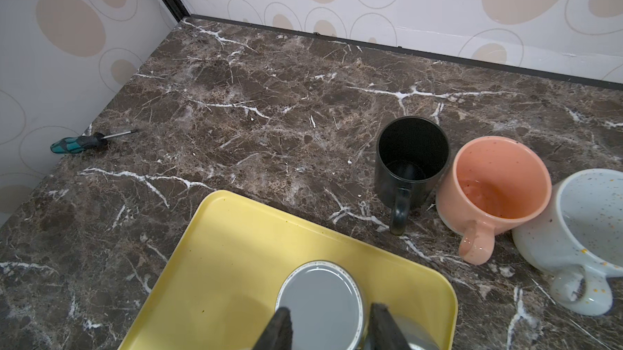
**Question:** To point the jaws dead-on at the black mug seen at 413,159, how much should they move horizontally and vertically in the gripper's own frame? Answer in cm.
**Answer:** Right 12.4 centimeters, then down 3.6 centimeters.

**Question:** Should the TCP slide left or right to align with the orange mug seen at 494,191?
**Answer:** Right.

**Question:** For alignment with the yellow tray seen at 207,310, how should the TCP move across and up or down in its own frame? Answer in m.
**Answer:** Left 0.165 meters, then down 0.198 meters.

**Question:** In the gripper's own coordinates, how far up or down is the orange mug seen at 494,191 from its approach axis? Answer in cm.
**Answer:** Down 5.7 centimeters.

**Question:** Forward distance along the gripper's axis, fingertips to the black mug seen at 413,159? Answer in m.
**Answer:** ~0.256 meters.

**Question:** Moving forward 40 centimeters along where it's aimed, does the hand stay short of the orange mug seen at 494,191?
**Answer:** Nope.

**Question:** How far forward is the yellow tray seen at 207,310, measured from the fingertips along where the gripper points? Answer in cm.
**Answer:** ~15.0 centimeters.

